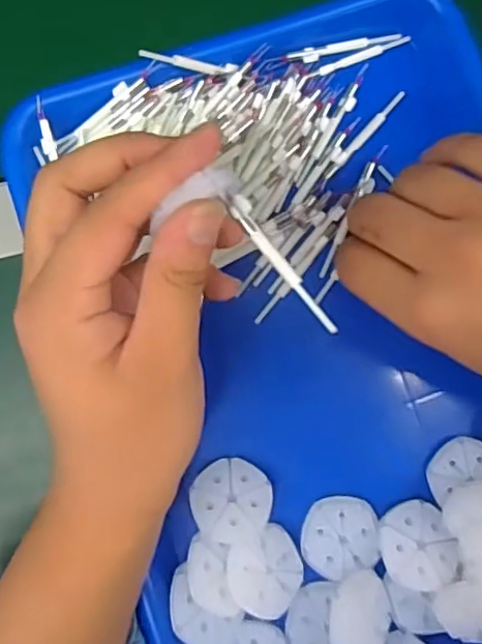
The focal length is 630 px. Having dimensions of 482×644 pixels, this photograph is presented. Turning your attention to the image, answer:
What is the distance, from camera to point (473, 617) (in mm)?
304

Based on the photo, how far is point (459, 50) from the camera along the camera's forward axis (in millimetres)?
313

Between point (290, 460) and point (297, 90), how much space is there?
19.2cm

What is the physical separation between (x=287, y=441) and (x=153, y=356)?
0.431ft

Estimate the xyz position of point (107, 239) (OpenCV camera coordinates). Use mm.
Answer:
(-46, -29, 215)

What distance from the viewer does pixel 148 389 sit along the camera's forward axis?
0.734 feet

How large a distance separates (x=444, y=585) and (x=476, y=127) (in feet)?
0.725

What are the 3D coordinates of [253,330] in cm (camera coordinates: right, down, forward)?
(0.7, 0.4, 33.0)

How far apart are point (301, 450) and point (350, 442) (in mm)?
25

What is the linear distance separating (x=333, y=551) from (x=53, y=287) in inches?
7.63

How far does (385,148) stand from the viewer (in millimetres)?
328

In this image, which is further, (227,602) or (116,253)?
(227,602)

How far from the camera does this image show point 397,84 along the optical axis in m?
0.331

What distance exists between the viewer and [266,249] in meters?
0.227

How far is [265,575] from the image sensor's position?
0.309 m

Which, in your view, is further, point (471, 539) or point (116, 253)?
point (471, 539)

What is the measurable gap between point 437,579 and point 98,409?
0.609 ft

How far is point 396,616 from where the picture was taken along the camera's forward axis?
0.321 m

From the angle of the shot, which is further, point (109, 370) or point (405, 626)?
point (405, 626)

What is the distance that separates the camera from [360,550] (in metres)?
0.321

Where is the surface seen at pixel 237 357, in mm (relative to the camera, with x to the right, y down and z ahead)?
(-2, 17, 329)
